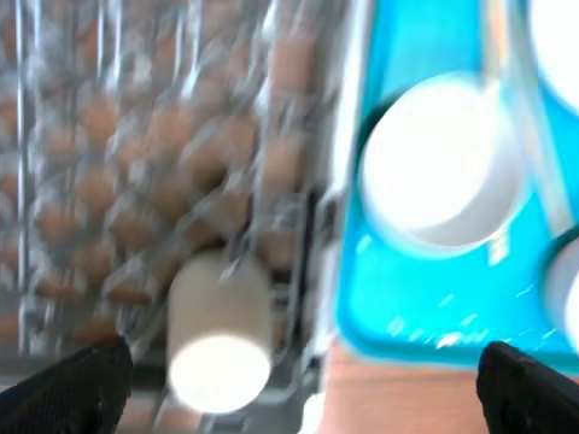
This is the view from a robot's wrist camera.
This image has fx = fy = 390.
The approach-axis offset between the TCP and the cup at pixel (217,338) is 90 mm.
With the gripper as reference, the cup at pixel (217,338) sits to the left.
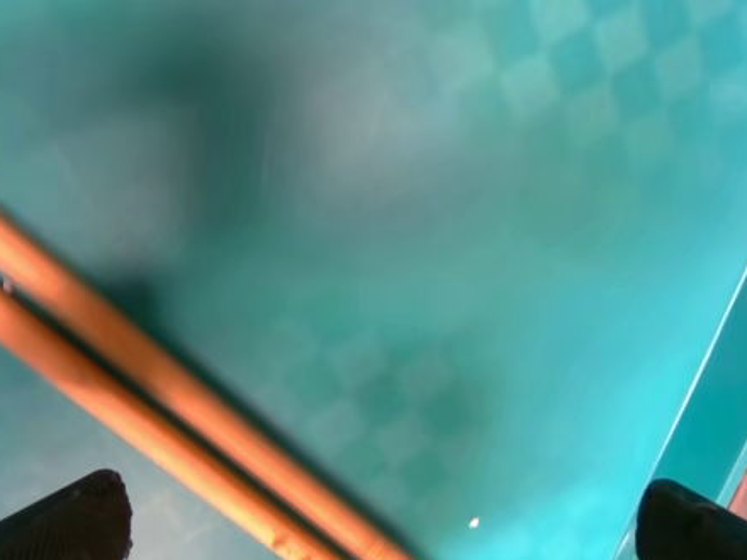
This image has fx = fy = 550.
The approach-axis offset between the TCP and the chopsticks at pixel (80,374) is 30 mm.
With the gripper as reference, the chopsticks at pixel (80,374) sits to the left.
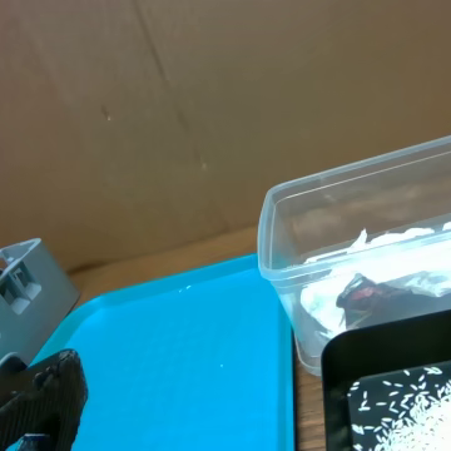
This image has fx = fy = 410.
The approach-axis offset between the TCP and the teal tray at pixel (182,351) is 252 mm.
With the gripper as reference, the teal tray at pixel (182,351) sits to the left.
